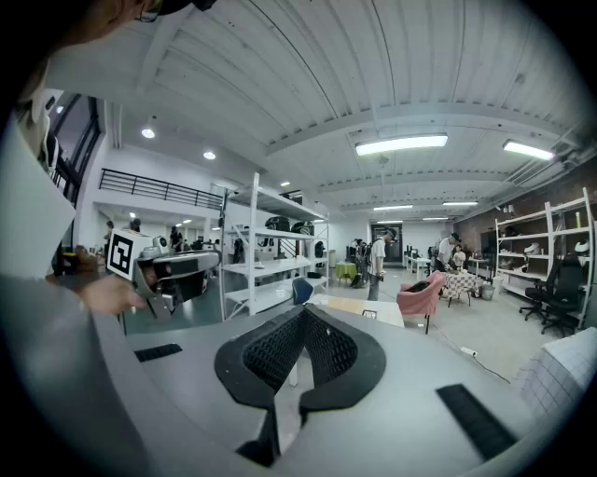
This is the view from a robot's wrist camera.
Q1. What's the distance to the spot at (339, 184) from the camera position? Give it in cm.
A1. about 346.5 cm

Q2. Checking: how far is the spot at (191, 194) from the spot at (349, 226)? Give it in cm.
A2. about 770.3 cm

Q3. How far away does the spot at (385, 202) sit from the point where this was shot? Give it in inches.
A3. about 182.3 in

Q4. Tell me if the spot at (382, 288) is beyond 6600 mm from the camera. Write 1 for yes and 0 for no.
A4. 0

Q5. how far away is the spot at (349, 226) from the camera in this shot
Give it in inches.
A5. about 225.2 in

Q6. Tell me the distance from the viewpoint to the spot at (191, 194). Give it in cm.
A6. about 577.9 cm

